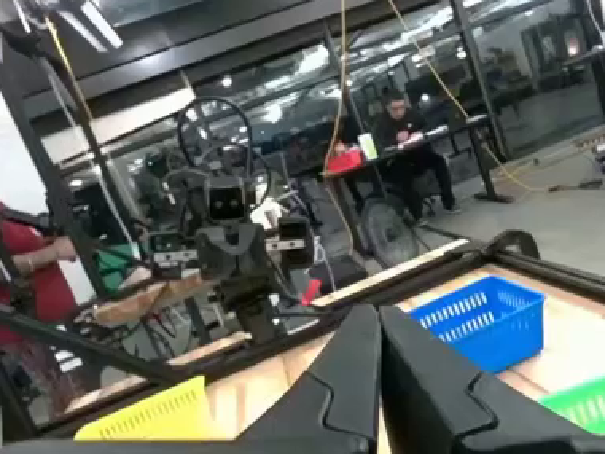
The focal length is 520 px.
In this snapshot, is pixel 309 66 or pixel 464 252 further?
pixel 309 66

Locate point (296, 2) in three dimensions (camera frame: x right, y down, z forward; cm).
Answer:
(-3.8, -181.7, 427.2)

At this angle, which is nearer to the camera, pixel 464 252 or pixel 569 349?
pixel 569 349

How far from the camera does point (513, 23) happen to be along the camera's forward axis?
4552 millimetres

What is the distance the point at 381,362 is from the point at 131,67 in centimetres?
448.8

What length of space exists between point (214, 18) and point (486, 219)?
9.139 ft

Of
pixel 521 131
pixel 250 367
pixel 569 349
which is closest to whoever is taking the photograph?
pixel 569 349

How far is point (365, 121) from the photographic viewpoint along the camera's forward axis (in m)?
4.487

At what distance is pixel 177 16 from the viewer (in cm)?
416.8

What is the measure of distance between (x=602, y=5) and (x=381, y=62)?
1837mm

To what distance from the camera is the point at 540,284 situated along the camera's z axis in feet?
2.114

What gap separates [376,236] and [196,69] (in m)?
1.971

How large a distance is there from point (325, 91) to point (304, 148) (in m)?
0.510

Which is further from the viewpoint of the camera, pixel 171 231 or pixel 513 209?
pixel 513 209

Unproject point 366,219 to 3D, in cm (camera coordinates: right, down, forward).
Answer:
(53.3, -6.4, 423.5)

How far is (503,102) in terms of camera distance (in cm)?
463.9

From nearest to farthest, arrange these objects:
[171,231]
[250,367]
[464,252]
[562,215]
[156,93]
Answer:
1. [171,231]
2. [250,367]
3. [464,252]
4. [562,215]
5. [156,93]

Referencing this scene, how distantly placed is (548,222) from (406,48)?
1904 mm

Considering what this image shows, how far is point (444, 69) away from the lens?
4.531m

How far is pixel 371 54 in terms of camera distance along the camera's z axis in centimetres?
442.8

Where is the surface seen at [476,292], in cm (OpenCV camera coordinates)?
(20.3, 7.6, 58.7)

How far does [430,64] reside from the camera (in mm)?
4510

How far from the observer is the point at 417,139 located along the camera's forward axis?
4477 mm
